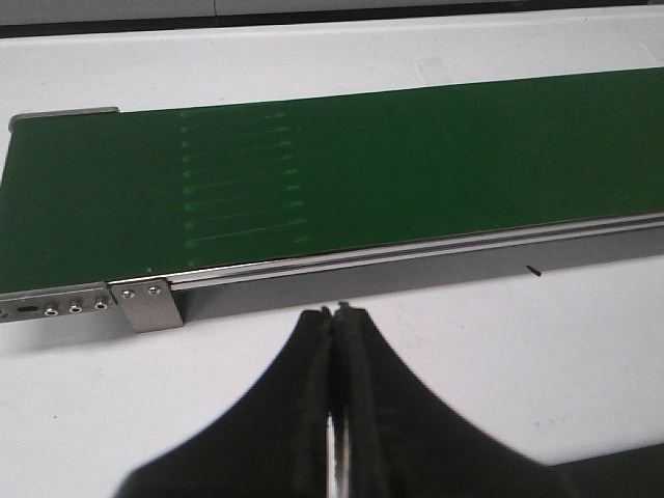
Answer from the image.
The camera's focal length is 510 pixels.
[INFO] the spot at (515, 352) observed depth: 14.8 in
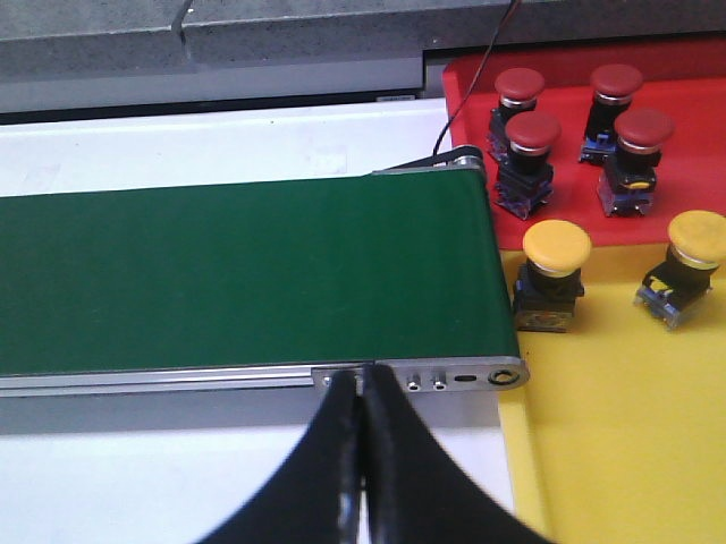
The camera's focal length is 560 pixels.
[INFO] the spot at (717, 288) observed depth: 15.0 in
